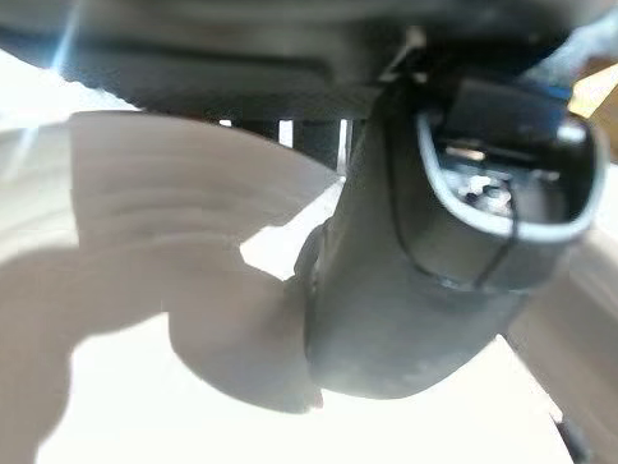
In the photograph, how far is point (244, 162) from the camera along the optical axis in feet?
0.336

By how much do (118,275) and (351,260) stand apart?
0.250 feet

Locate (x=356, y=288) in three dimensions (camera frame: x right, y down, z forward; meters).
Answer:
(0.008, 0.010, 0.066)

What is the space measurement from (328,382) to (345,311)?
1.00 inches

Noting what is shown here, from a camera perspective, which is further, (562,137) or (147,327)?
(147,327)

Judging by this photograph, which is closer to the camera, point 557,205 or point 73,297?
point 557,205

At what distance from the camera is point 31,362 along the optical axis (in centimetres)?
10.0

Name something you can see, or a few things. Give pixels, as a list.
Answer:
- plate (130, 413)

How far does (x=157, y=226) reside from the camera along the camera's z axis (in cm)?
10.9

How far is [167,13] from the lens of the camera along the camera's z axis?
0.161 ft

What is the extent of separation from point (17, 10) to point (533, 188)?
71 millimetres

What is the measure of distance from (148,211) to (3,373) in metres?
0.053

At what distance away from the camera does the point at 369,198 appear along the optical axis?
58mm

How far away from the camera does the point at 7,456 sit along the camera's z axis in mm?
91

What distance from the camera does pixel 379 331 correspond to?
0.215 ft

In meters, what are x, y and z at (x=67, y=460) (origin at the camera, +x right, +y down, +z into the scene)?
(-0.059, 0.056, 0.096)

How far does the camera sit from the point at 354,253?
6.4 cm
